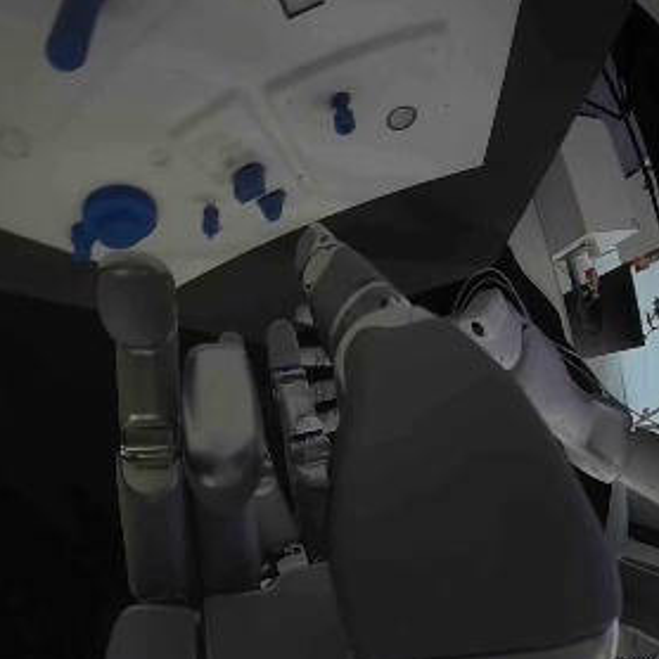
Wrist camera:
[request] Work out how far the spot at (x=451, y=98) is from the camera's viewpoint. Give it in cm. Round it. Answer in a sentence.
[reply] From where the picture was taken, the spot at (x=451, y=98) is about 21 cm away.
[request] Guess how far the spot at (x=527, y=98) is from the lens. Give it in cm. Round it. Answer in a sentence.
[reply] The spot at (x=527, y=98) lies at roughly 21 cm from the camera.
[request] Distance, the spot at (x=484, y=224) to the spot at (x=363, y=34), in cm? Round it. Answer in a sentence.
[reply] The straight-line distance between the spot at (x=484, y=224) and the spot at (x=363, y=34) is 35 cm.
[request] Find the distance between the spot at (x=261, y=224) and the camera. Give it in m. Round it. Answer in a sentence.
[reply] The distance between the lens and the spot at (x=261, y=224) is 0.32 m.
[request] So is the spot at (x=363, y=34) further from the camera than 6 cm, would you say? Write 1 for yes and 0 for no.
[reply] 1
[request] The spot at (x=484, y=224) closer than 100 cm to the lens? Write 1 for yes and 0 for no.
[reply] 1
